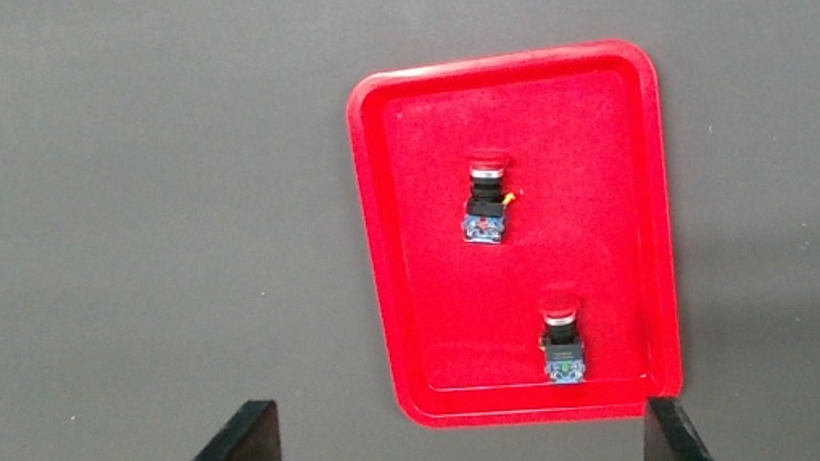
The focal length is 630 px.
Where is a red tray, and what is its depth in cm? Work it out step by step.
Pixel: (572, 112)
Edge pixels: (496, 57), (544, 421)
Apparent size = √((544 − 496)² + (421 − 57)²) = 367 px
Real size ≈ 33.3 cm
Depth = focal length × real size ÷ apparent size = 630 × 33.3 ÷ 367 = 57.2 cm
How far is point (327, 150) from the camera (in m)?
0.579
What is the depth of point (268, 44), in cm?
56.6
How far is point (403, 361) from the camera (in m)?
0.591
